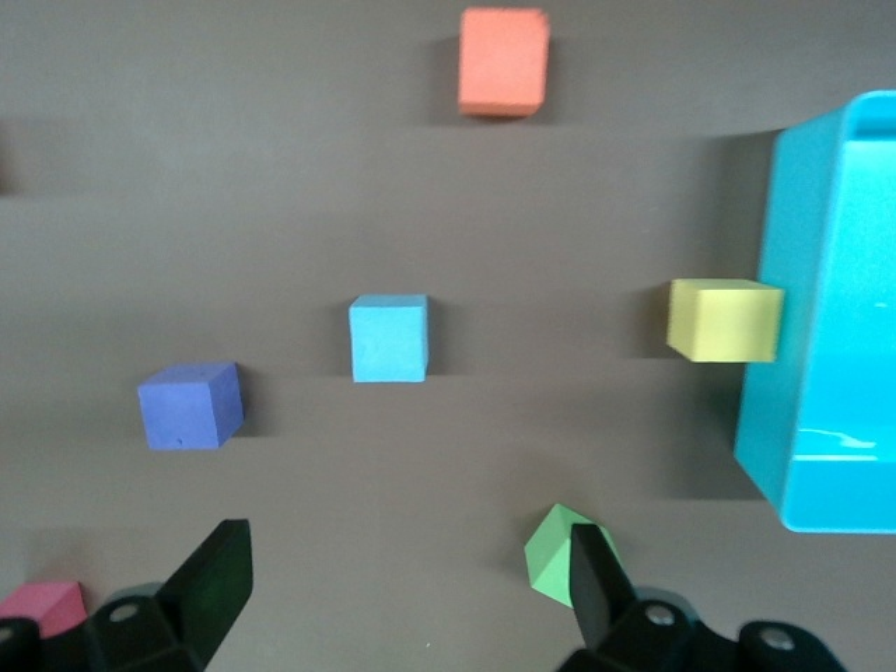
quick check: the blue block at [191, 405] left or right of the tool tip Left
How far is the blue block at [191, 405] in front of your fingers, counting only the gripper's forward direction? Around 29.2 centimetres
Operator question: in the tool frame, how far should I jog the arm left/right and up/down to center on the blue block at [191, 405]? Left by 20.6 centimetres, down by 3.1 centimetres
